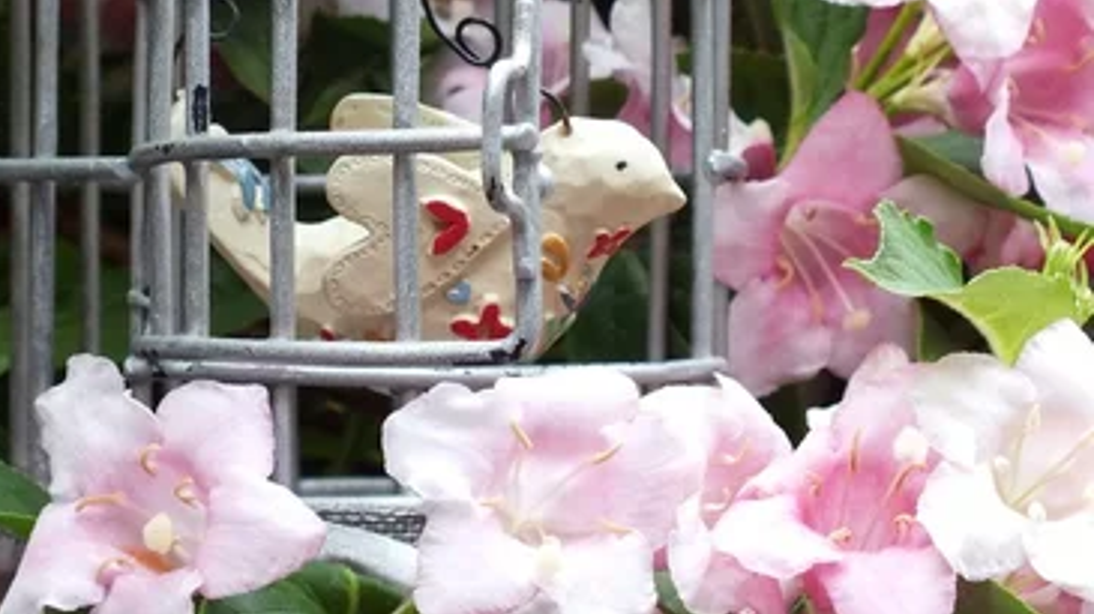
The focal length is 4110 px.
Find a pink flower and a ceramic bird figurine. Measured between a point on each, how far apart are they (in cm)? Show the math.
Pink flower: at (154, 513), depth ~ 44.3 cm
Ceramic bird figurine: at (451, 226), depth ~ 47.4 cm
Gap in the image plane ~ 4.3 cm
Depth gap = 47.4 - 44.3 = 3.1 cm
Distance = sqrt(gap in the image plane**2 + depth gap**2) = sqrt(4.3**2 + 3.1**2) = 5.3 cm
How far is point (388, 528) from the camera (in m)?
0.47
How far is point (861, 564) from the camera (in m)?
0.43
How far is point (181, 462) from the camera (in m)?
0.44
